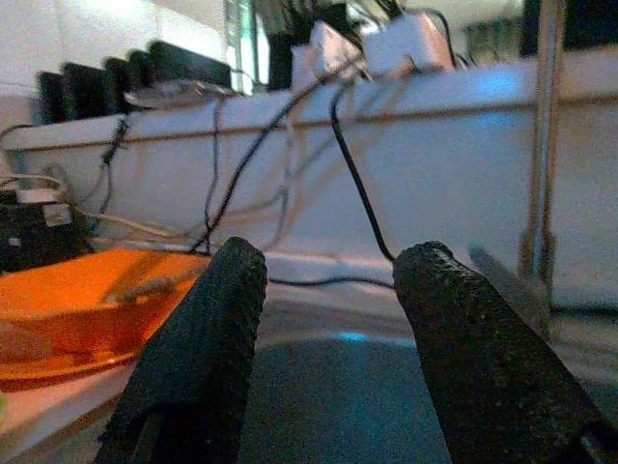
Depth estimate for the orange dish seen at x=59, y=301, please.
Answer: That's 38 cm.
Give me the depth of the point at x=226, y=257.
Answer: Roughly 9 cm.
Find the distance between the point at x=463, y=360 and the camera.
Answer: The camera is 7 cm from the point at x=463, y=360.
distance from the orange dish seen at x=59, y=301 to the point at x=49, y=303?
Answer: Close to 1 cm.
